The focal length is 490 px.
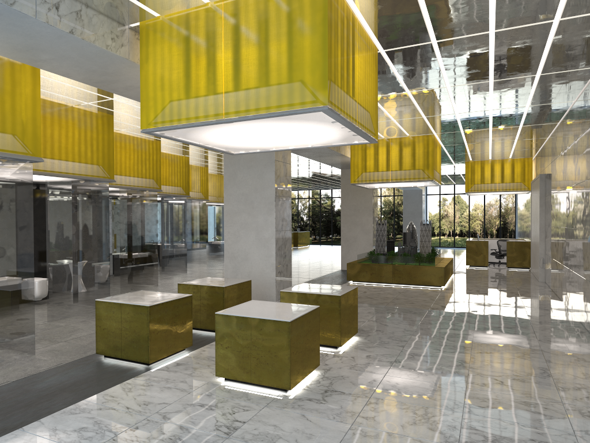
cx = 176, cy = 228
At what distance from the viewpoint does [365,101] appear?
8419 millimetres

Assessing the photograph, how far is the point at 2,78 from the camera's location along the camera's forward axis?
904 centimetres

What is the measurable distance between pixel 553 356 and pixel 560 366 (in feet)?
2.39

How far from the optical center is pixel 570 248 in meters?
14.2

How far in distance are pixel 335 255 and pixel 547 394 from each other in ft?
97.7

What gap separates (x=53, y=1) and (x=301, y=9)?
3.39 m

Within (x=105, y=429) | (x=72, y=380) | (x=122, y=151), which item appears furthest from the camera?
(x=122, y=151)

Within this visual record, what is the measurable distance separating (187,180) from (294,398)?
1820 cm

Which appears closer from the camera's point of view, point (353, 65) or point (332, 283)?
point (353, 65)

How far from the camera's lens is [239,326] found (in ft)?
25.8

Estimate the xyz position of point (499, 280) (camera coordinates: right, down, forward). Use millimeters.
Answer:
(14083, 2241, 21366)

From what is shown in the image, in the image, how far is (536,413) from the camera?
6.76 meters

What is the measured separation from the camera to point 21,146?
9.41 meters

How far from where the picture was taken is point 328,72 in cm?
649

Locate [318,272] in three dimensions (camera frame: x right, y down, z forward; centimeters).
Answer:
(729, 221, 2502)

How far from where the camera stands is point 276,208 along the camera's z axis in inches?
551

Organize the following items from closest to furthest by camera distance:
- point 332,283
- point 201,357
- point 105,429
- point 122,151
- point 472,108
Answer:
point 105,429 → point 201,357 → point 472,108 → point 122,151 → point 332,283

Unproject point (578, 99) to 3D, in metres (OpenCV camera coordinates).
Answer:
(10.67, -3.42, 12.99)

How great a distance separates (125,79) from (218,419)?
6243 millimetres

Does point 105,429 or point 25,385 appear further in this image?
point 25,385

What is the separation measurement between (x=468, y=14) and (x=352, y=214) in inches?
749

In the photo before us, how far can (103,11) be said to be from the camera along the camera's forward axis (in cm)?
757
